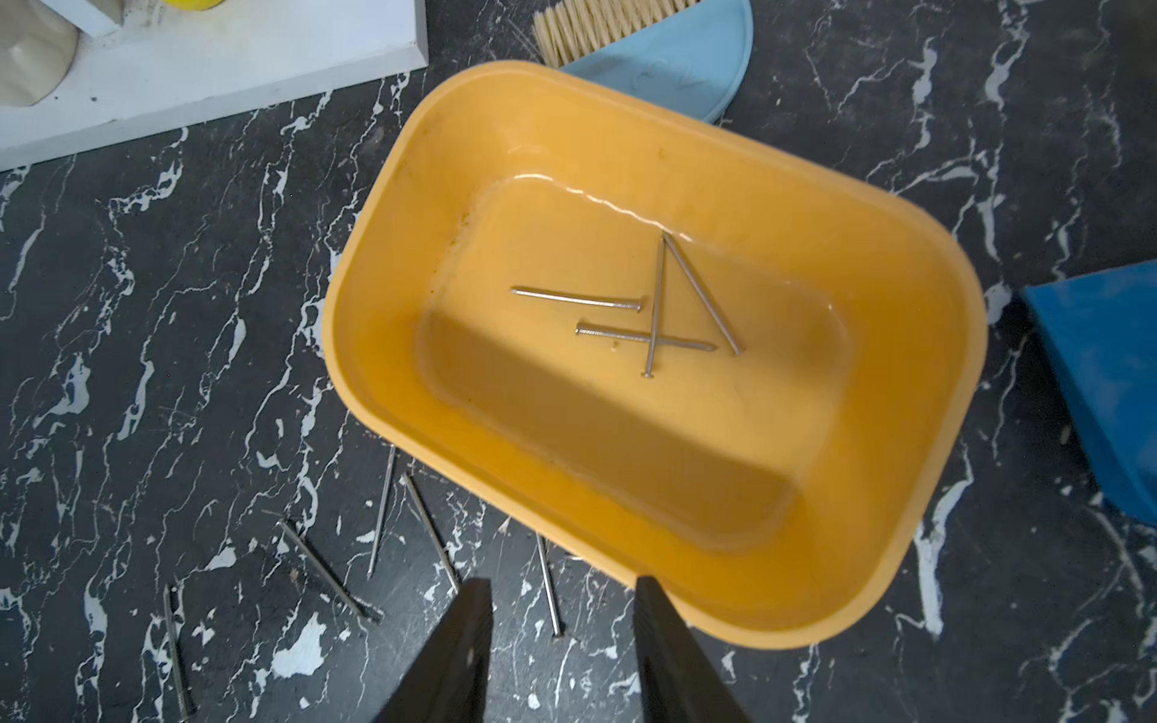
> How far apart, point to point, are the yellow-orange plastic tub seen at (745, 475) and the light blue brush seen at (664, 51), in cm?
22.7 cm
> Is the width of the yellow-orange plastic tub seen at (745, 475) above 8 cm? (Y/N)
Y
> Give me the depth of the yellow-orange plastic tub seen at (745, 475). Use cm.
20.6 cm
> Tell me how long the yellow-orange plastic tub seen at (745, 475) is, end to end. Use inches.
9.7 in
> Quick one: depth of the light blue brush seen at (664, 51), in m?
0.236 m
